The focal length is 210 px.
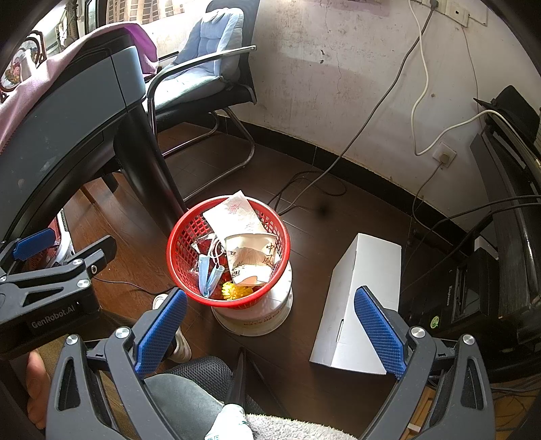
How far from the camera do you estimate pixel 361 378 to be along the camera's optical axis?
1.704ft

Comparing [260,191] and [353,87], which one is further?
[260,191]

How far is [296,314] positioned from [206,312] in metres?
0.304

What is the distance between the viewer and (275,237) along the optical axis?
1.106 ft

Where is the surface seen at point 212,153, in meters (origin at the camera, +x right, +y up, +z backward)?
(-0.336, 0.434, -1.086)

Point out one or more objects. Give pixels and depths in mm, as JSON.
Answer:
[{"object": "white box", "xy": [376, 270], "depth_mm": 432}]

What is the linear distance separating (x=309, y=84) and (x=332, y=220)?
59.9 cm

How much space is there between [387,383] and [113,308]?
1.088 meters

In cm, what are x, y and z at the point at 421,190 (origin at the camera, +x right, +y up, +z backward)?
(67.7, 18.1, -75.9)

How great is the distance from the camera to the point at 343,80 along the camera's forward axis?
621mm

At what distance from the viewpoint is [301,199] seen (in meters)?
0.909

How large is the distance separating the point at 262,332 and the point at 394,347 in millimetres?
564

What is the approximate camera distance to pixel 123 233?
0.805m

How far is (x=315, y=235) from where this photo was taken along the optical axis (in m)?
0.813

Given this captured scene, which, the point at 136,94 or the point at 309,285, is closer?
the point at 136,94

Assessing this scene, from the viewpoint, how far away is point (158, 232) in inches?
31.95

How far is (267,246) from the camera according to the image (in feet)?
1.088

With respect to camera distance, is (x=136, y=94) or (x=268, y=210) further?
(x=268, y=210)
